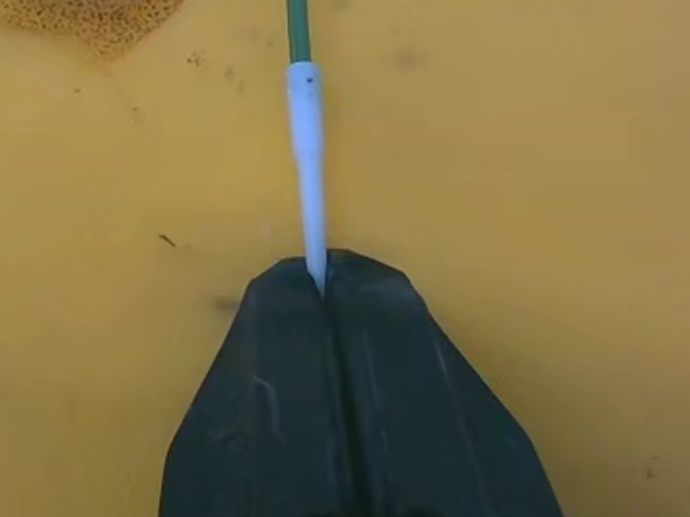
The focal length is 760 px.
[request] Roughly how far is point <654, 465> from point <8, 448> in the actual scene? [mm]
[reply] 80 mm
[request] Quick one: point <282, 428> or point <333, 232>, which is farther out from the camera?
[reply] Point <333, 232>
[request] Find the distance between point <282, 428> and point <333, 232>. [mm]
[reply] 44 mm
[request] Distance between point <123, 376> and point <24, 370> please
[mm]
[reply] 13 mm
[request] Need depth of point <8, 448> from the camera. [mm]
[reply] 92 mm
